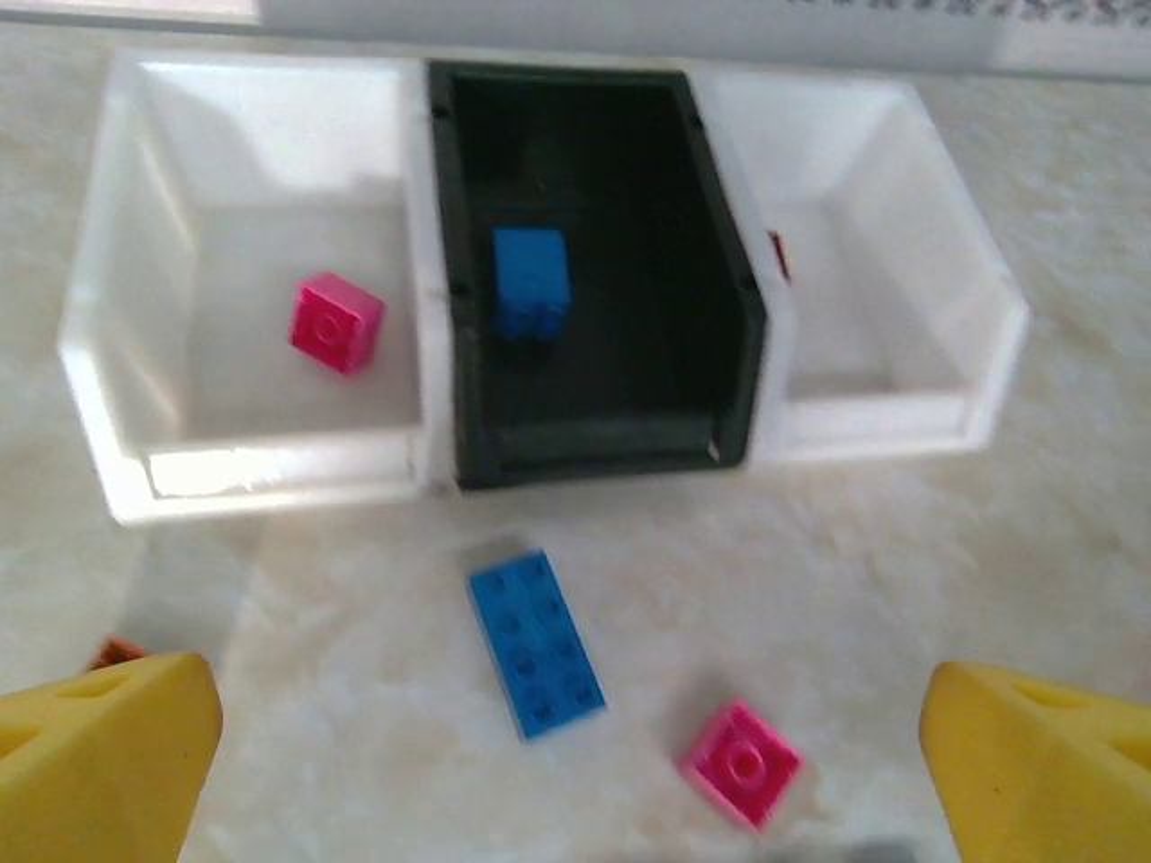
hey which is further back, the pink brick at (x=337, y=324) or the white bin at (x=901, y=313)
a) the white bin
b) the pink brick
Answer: a
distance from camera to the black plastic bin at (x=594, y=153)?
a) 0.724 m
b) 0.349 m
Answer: b
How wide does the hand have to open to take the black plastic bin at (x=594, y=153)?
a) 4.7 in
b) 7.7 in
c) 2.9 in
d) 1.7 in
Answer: a
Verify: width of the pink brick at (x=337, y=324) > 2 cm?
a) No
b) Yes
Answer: b
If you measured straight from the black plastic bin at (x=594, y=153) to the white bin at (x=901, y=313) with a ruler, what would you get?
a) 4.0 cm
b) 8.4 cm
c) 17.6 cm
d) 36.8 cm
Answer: c
